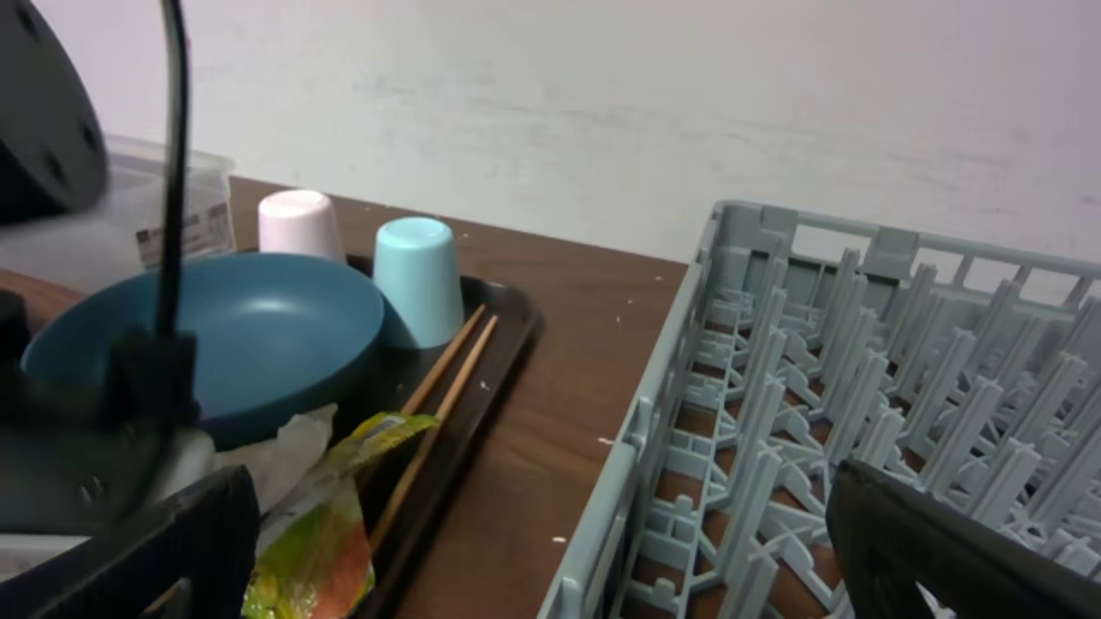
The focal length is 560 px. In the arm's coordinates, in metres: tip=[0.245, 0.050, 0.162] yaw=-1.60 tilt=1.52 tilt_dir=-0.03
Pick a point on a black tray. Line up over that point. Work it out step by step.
Black tray: pixel (399, 367)
Going straight down, the gripper lands: below the image
Error right in the image ≈ -0.100 m
Error up in the image ≈ 0.270 m
Image right, in the arm's axes = (cos(yaw), sin(yaw)) = (cos(-1.60), sin(-1.60)) = (-0.029, -1.000)
Image up, in the arm's axes = (-sin(yaw), cos(yaw)) = (1.000, -0.029)
Move = error right * image right + error up * image up = -0.100 * (-0.029, -1.000) + 0.270 * (1.000, -0.029) = (0.273, 0.092) m
Goal = tip + move = (0.245, 0.050) + (0.273, 0.092) = (0.518, 0.142) m
Length of the move = sqrt(0.273^2 + 0.092^2) = 0.288 m
Already lined up (within 0.02 m)? 0.288 >= 0.02, so no
